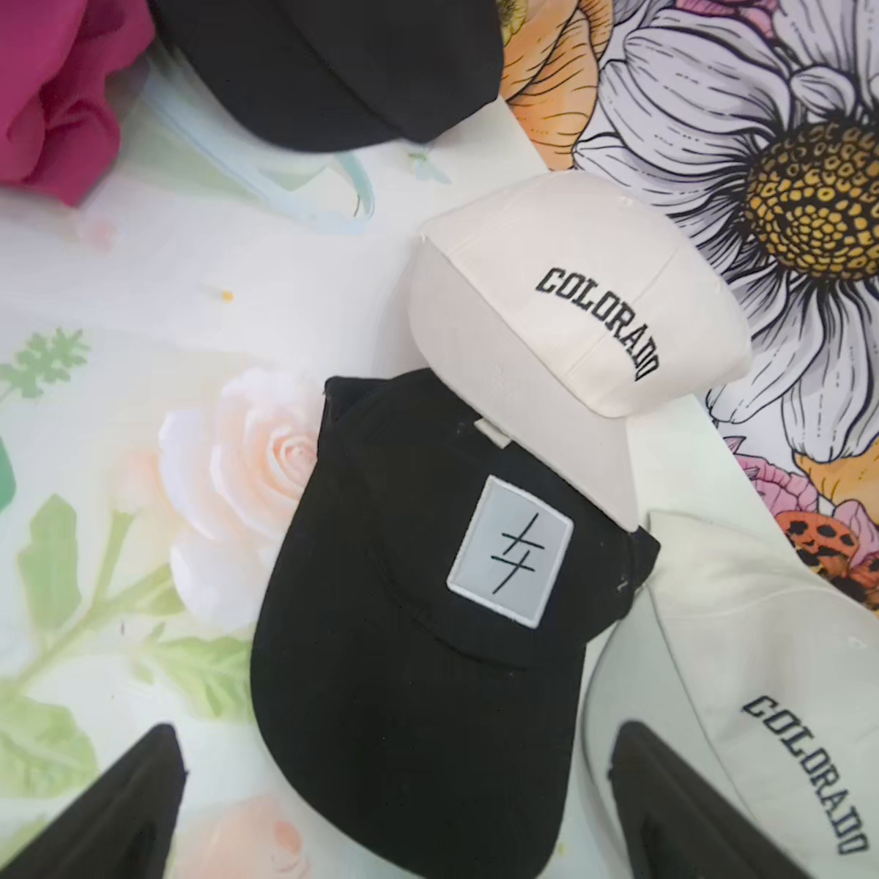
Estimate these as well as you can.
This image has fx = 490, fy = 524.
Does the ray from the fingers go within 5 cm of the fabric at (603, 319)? no
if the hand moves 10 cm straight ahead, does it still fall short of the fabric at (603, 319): yes
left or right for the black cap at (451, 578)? right
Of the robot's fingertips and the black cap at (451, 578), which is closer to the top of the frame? the black cap at (451, 578)
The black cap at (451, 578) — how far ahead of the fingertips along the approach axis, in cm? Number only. 10.7
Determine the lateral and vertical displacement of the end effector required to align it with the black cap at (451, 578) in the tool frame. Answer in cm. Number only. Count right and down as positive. (2.2, 5.0)
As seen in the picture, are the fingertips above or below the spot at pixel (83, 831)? above
